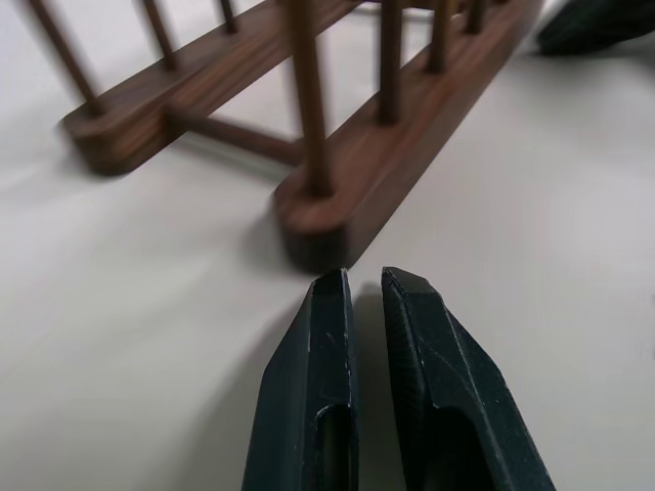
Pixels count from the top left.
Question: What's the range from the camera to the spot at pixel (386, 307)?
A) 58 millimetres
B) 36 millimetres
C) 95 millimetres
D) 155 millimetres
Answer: C)

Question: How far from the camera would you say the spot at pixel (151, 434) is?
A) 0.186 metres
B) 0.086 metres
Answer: B)

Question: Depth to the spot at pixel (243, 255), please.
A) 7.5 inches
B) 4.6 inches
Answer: B)

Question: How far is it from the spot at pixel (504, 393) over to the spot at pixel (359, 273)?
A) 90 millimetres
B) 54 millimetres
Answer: B)

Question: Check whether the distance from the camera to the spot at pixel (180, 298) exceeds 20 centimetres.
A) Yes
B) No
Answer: B)

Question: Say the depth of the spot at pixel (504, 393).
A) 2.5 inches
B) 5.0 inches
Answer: A)

